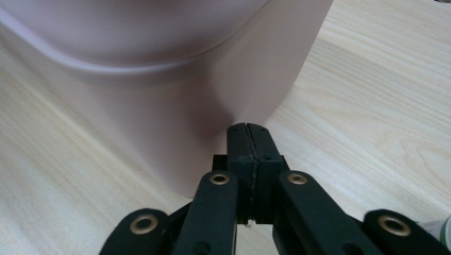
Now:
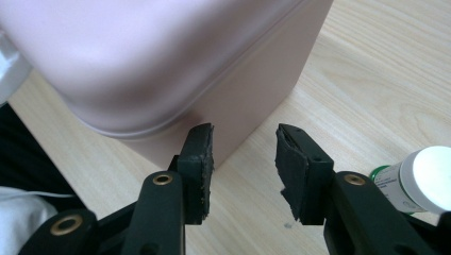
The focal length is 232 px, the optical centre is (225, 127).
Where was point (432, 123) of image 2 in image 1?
[440, 161]
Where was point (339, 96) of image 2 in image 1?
[333, 134]
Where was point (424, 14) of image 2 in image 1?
[398, 43]
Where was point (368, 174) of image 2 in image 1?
hidden
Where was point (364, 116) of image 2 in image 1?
[365, 158]
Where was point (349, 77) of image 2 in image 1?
[339, 111]
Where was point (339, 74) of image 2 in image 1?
[328, 109]
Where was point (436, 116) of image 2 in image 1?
[442, 152]
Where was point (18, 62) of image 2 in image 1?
out of view
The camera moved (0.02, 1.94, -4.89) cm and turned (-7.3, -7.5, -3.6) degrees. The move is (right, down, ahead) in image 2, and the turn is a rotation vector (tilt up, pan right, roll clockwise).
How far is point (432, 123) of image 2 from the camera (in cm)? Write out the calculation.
In image 1: (440, 161)
Lens distortion: small
With the camera's turn undone = (440, 161) rotated by (7.3, 7.5, 3.6) degrees = (498, 150)
Parallax in x = 498 − 432 = 66 px
Pixels from centre = 498 − 225 = 273 px
Depth = (focal length × move right − pixels from centre × move ahead) / parallax = (232 × 0.02 − 273 × (-4.89)) / 66 = (4.64 − (-1334.97)) / 66 = 1339.61 / 66 = 20.3 cm
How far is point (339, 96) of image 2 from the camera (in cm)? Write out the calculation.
In image 1: (333, 134)
Lens distortion: small
With the camera's turn undone = (333, 134) rotated by (7.3, 7.5, 3.6) degrees = (373, 112)
Parallax in x = 373 − 339 = 34 px
Pixels from centre = 373 − 225 = 148 px
Depth = (focal length × move right − pixels from centre × move ahead) / parallax = (232 × 0.02 − 148 × (-4.89)) / 34 = (4.64 − (-723.72)) / 34 = 728.36 / 34 = 21.4 cm
